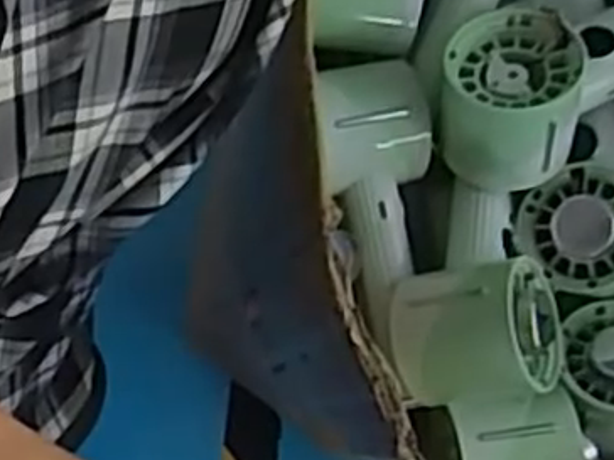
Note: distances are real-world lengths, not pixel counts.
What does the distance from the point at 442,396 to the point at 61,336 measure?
214mm

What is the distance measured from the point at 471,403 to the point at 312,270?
11.0 cm

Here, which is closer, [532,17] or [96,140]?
[96,140]

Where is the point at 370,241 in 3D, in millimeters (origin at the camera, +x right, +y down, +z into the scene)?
(31, 6, 566)

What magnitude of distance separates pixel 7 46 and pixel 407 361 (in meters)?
0.263

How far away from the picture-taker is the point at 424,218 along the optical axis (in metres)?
0.590

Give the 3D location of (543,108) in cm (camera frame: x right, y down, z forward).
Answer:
(10.5, -5.4, 52.2)

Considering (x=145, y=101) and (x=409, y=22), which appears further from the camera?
(x=409, y=22)

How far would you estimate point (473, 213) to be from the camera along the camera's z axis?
56.6 centimetres

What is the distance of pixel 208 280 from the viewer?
721 millimetres

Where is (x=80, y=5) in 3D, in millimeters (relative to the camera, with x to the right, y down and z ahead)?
(-74, -73, 367)

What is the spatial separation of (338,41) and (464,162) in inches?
3.43

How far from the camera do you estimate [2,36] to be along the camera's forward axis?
0.356 metres

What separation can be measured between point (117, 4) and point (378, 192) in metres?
0.219

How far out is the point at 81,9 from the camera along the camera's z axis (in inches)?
14.45

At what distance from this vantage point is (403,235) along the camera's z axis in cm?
57.1

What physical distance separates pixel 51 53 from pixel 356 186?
0.738ft

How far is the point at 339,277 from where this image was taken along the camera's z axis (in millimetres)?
480

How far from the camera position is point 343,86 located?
0.561 meters

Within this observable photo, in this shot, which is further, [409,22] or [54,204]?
[409,22]

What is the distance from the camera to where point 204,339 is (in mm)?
766
